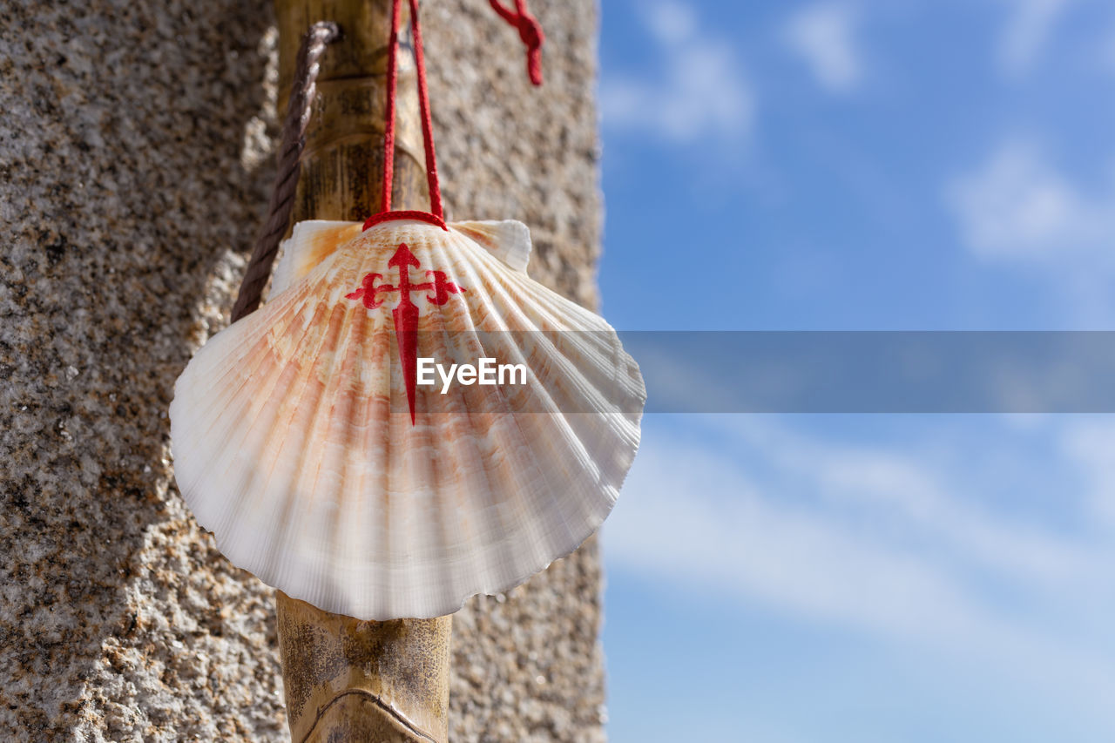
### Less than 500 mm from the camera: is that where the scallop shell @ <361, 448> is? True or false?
true

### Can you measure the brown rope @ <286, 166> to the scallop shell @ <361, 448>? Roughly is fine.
88 mm

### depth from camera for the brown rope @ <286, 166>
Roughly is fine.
316 mm

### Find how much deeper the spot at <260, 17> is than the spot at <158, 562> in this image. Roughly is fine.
74 mm

